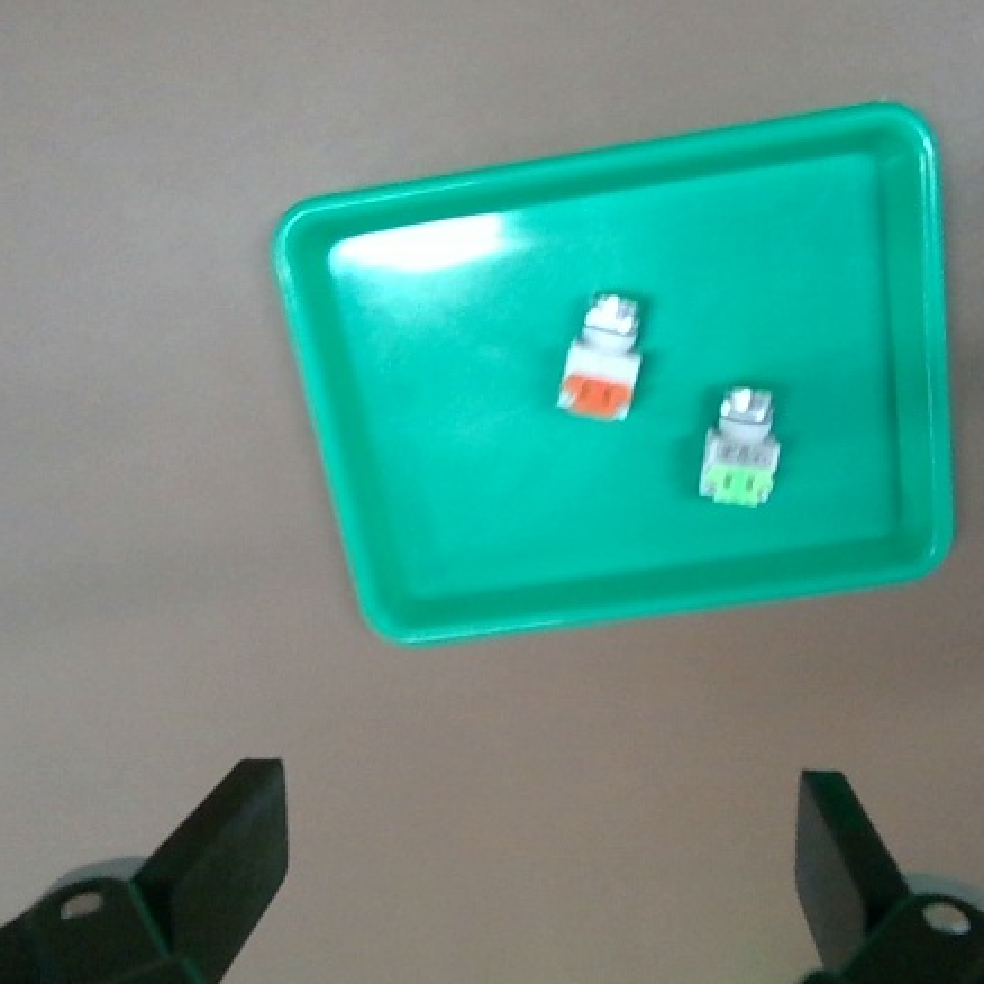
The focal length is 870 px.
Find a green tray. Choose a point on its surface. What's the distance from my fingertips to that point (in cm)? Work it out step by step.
Where the fingertips would meet: at (543, 819), depth: about 16.4 cm
Green tray: at (778, 243), depth: about 46.1 cm
Forward = object depth - fingertip depth = 46.1 - 16.4 = 29.7 cm
Right of the fingertips: about 10.6 cm
Down from the fingertips: about -19.3 cm
Straight-line distance = sqrt(forward^2 + right^2 + down^2) = sqrt(29.7^2 + 10.6^2 + (-19.3)^2) = 37.0 cm
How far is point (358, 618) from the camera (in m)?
0.531
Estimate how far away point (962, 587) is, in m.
0.518
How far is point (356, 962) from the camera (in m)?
0.611
